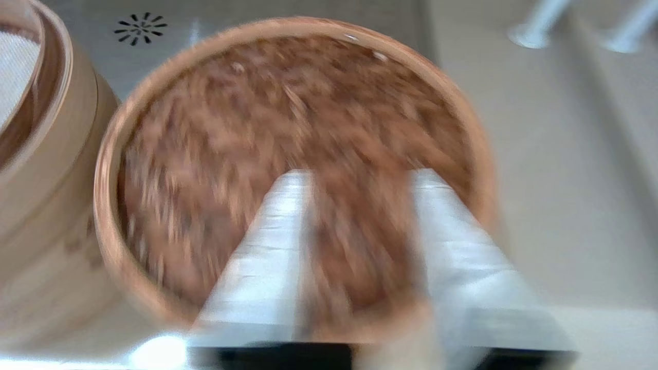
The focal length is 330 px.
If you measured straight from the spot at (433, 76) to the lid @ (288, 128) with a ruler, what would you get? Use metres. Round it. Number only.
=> 0.12
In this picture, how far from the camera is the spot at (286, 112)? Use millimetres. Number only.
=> 240
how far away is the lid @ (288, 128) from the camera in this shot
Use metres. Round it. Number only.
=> 0.23
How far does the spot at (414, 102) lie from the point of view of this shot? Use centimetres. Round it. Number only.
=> 25
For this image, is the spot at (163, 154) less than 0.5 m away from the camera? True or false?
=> true
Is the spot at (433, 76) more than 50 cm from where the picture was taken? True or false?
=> false
